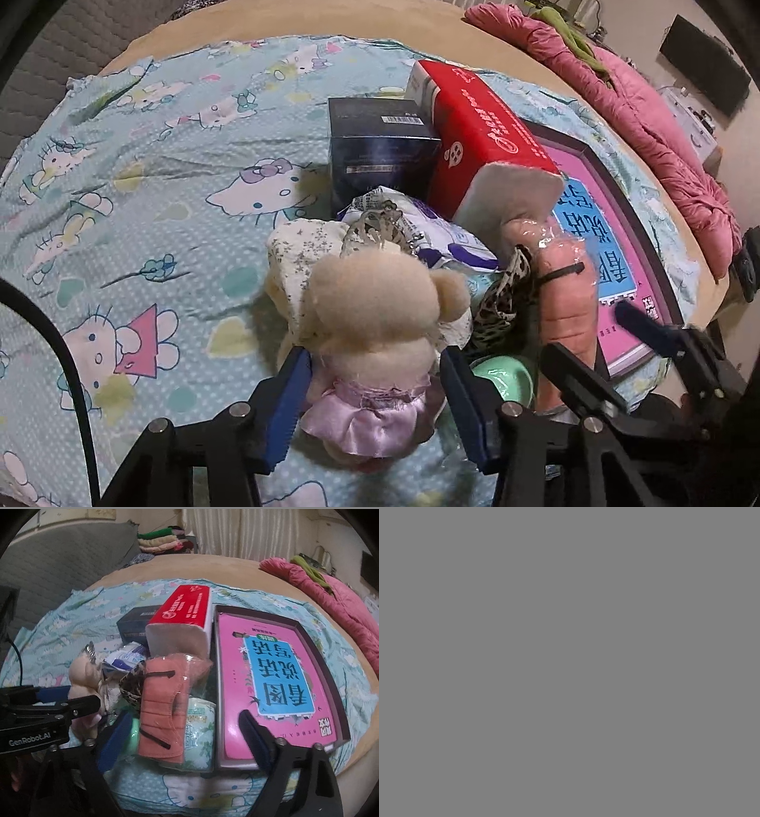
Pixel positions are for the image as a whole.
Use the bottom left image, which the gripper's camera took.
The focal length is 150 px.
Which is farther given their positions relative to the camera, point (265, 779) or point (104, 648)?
point (104, 648)

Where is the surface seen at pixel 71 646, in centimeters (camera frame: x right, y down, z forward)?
(-28.5, -6.0, 27.6)

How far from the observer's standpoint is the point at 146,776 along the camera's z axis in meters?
0.128

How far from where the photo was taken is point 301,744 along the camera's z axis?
13.2cm

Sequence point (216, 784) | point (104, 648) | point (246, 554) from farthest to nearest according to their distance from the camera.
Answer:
point (246, 554) > point (104, 648) > point (216, 784)

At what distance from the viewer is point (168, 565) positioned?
778mm

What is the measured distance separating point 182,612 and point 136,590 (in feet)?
1.399

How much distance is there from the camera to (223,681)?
0.203m

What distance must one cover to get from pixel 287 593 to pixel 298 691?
2.020ft

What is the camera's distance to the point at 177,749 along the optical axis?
0.108 m

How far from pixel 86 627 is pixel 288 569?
1140 mm

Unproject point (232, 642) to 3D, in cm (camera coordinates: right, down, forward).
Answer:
(8.3, -5.2, 25.5)

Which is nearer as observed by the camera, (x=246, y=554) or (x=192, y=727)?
(x=192, y=727)

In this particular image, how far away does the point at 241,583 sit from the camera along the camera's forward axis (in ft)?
1.718

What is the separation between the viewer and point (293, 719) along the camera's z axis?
157 millimetres

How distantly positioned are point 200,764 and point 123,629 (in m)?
0.226

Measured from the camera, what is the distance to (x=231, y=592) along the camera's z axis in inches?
17.35
